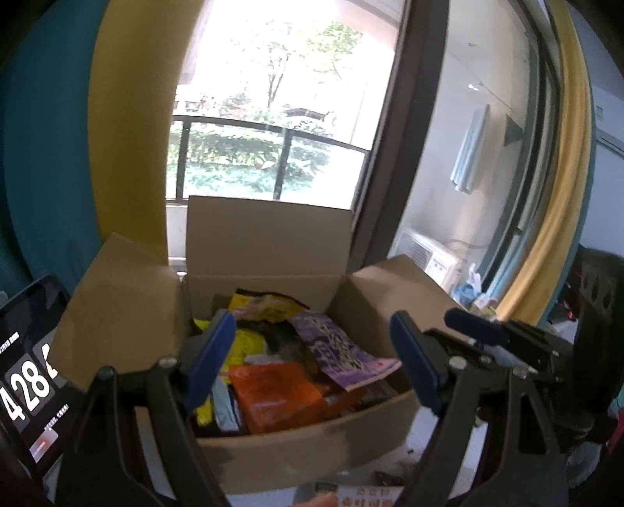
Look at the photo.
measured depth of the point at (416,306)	0.320 m
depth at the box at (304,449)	0.154 m
